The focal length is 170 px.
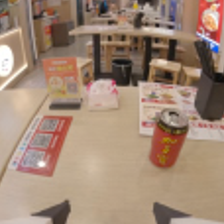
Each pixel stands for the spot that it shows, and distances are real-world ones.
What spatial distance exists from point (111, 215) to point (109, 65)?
2.558 m

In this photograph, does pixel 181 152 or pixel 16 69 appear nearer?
pixel 181 152

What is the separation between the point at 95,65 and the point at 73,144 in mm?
1890

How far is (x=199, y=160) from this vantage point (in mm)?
344

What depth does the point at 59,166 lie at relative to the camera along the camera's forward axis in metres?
0.337

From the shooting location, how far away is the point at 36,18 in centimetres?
324.4

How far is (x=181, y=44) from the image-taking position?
2217 millimetres

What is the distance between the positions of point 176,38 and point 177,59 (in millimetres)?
736

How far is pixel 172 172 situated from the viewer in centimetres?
32.3

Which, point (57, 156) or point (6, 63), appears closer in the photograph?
point (57, 156)

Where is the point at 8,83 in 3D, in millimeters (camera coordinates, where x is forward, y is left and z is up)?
(2131, 1474, 437)

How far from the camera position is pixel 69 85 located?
1.593 feet

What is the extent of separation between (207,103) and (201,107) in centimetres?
3.6

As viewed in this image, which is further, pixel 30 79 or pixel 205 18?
pixel 30 79

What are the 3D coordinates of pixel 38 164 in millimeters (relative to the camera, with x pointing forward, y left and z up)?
(338, 161, -112)

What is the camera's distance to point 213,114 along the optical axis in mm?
450

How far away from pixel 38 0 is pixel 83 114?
4701mm

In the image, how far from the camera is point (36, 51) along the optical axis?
10.042 ft

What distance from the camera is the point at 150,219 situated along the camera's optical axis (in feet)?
0.800

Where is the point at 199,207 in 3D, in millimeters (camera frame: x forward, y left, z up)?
(252, -165, -173)

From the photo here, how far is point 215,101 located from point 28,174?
50.6cm

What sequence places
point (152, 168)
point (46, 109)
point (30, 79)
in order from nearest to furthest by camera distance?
point (152, 168), point (46, 109), point (30, 79)

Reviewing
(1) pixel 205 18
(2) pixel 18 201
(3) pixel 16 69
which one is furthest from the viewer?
(3) pixel 16 69
